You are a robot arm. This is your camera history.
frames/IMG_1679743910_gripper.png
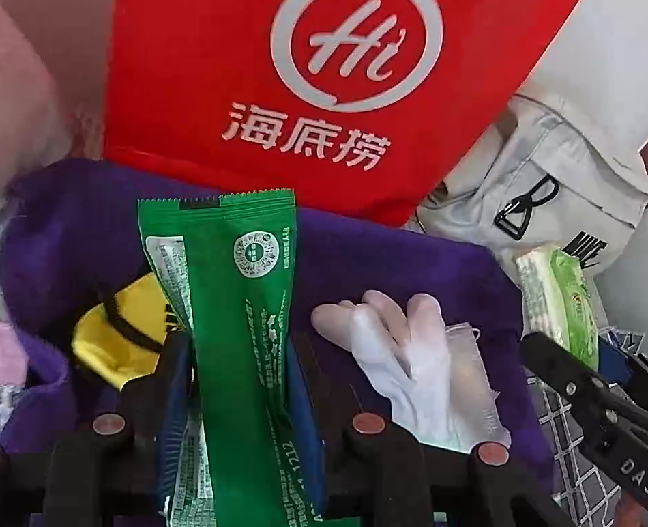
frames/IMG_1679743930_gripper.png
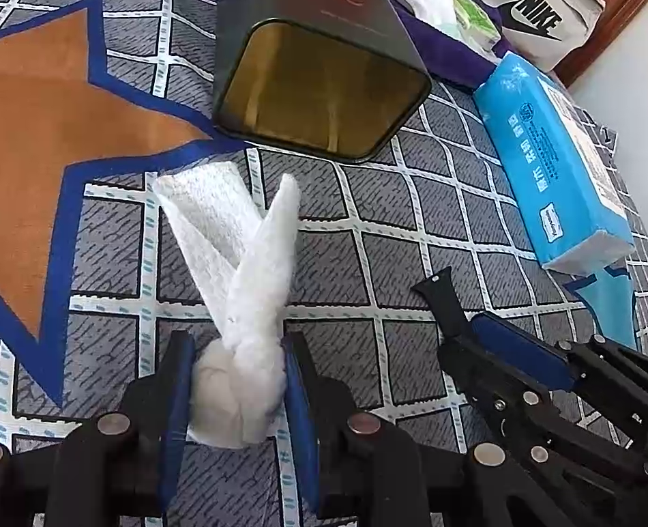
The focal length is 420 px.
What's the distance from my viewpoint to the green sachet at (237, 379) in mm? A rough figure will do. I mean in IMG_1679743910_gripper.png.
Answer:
104
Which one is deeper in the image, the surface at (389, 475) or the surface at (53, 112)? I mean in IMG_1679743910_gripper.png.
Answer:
surface at (53, 112)
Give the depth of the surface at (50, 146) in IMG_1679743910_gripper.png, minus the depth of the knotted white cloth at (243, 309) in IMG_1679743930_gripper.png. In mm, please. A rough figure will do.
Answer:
73
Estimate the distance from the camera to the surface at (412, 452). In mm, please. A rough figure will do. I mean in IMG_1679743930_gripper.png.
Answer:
75
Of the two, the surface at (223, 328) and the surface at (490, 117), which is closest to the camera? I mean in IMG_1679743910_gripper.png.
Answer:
surface at (223, 328)
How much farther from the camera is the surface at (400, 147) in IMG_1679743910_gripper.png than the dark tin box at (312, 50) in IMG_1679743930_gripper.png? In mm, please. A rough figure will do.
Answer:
107
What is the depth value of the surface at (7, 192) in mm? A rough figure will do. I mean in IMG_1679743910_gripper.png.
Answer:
164
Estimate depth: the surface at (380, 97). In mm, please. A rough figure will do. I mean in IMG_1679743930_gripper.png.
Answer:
161
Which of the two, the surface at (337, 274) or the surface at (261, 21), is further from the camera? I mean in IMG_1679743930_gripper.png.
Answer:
surface at (337, 274)
